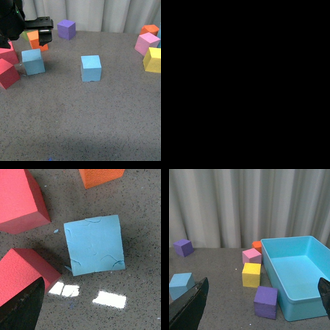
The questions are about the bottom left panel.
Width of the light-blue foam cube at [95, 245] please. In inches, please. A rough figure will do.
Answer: Around 2 in across.
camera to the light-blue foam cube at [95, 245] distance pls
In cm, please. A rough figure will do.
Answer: That's 16 cm.
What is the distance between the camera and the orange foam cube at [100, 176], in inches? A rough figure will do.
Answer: Roughly 8 in from the viewpoint.
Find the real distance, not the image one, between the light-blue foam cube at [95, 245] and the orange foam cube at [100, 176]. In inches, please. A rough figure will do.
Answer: Straight line: 4 in.
